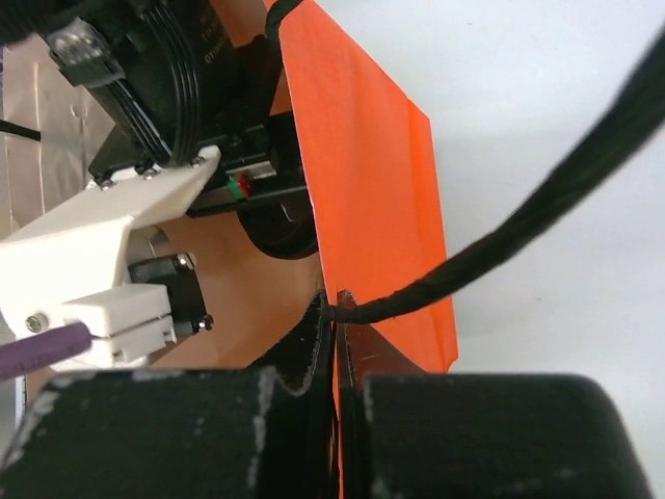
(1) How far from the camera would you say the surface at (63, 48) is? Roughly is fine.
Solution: The camera is 14 cm from the surface at (63, 48).
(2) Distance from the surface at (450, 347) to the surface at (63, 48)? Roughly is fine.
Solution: Close to 35 cm.
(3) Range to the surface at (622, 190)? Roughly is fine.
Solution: Depth: 41 cm.
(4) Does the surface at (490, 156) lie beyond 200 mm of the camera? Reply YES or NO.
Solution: YES.
